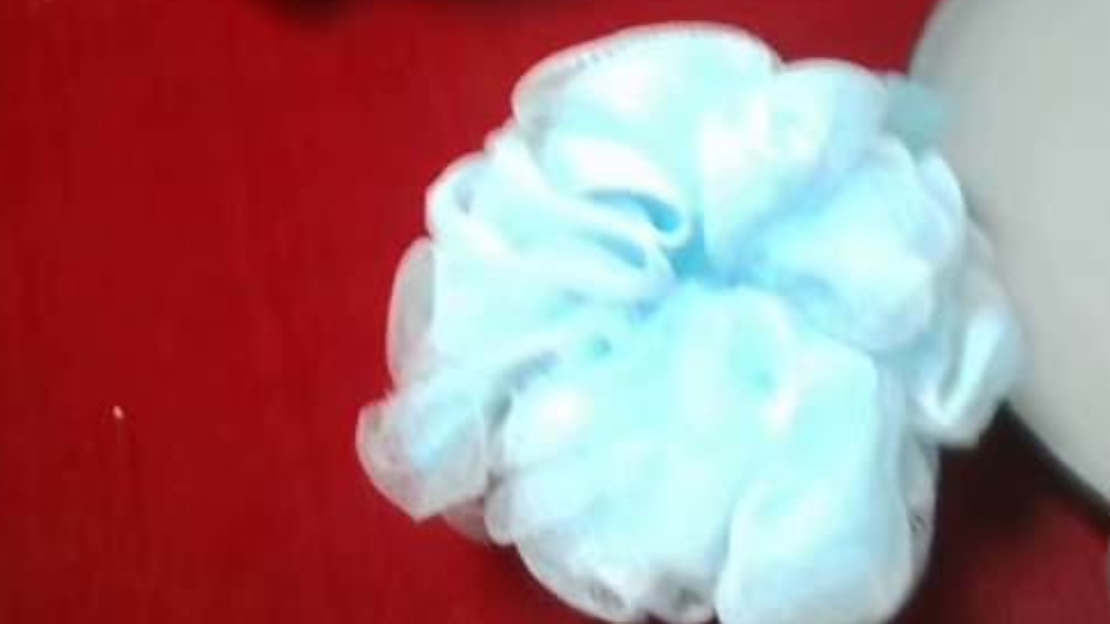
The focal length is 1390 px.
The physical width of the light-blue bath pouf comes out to 13.4 centimetres.
